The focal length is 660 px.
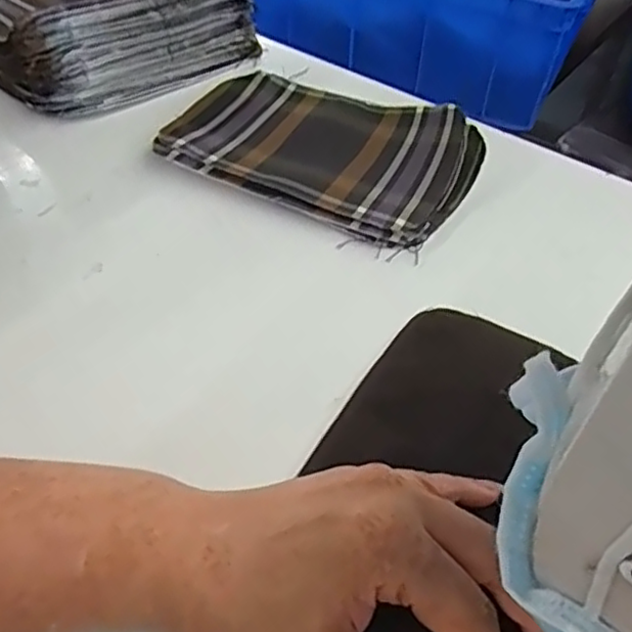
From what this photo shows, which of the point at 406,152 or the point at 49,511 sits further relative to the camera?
the point at 406,152

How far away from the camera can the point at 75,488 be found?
23.2 cm

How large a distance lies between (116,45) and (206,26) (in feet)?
0.27

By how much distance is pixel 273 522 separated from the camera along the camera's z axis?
8.97 inches

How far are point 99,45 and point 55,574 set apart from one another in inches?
15.39

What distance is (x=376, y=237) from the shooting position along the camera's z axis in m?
0.41

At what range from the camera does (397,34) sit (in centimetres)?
101.9

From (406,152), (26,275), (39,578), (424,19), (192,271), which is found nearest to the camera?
(39,578)

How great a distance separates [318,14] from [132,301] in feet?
2.61

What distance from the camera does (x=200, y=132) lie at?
47.4cm

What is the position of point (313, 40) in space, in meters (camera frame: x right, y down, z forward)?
(-0.004, -0.445, 1.070)

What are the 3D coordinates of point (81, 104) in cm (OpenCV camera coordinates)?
(-17.4, -15.6, 49.1)

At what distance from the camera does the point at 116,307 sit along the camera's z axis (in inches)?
16.06

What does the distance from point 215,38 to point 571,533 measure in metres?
0.51

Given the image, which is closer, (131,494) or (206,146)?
(131,494)

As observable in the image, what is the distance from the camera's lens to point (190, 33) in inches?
20.75

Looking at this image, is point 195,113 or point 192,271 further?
point 195,113

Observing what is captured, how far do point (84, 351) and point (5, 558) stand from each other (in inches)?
8.32

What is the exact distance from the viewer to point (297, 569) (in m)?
0.21

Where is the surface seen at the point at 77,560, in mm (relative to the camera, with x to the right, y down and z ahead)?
(-78, 80, 215)

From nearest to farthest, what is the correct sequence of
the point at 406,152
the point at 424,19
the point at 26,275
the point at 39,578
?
the point at 39,578 → the point at 26,275 → the point at 406,152 → the point at 424,19

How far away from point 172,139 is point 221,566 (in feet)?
1.06

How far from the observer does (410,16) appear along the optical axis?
1001 millimetres
